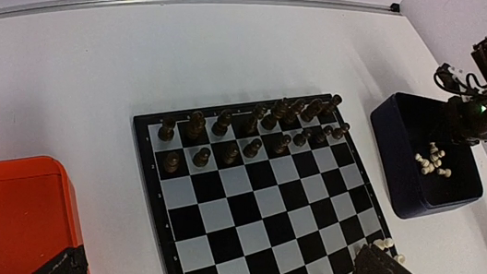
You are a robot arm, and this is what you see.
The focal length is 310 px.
Suppose a toy car drives from the orange tray at column 6, row 214 straight to the photo's right side. Does it have to cross the middle of the photo? Answer: Yes
Compared with the spot now at the image centre, does the orange tray at column 6, row 214 slip out of the picture earlier or later when the camera turns left? Answer: Later
